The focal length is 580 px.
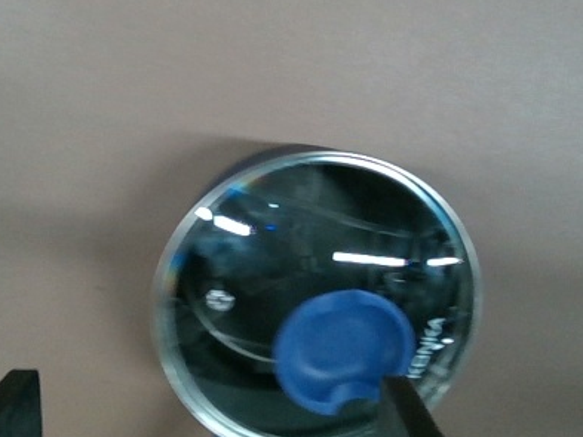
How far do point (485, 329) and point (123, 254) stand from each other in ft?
0.84

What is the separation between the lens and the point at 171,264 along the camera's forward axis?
28.4 centimetres

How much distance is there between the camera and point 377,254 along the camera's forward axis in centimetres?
33.3

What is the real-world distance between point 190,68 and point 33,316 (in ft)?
0.63

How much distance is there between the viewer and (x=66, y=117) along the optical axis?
0.34m

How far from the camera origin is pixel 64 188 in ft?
1.16

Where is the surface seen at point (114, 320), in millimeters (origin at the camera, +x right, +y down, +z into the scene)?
(-117, 68, 377)

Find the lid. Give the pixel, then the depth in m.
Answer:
(273, 258), 0.323 m

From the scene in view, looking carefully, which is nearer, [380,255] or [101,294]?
[380,255]

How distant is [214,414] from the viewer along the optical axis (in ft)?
1.02

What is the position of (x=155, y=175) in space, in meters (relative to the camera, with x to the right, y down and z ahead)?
(-0.087, -0.027, 0.359)

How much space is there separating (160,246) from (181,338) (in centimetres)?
8.5

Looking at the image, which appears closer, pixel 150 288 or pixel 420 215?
pixel 420 215

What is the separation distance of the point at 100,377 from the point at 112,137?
16.3 cm

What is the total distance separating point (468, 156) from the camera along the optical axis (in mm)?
389

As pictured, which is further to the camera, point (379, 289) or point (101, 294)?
point (101, 294)

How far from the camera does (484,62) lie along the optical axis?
0.38 meters

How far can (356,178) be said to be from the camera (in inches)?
12.62
